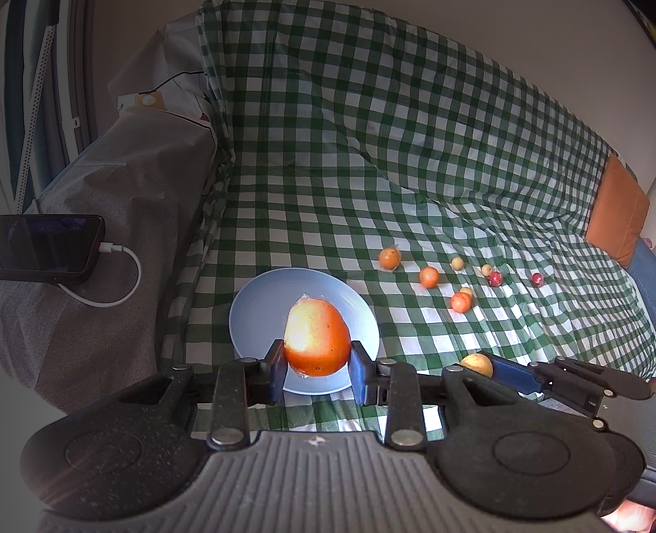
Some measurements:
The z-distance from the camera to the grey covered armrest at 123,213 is 26.8 cm.
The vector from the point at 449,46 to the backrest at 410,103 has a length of 20.2 cm.
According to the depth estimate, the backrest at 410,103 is 61.4 cm from the camera.
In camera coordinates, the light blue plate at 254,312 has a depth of 38.8 cm.
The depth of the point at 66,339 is 17.0 cm.
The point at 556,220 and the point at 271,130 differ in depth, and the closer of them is the point at 271,130.
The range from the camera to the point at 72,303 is 18.7 cm.
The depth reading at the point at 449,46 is 54.5 cm.
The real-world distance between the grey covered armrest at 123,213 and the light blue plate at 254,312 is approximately 20.5 cm.
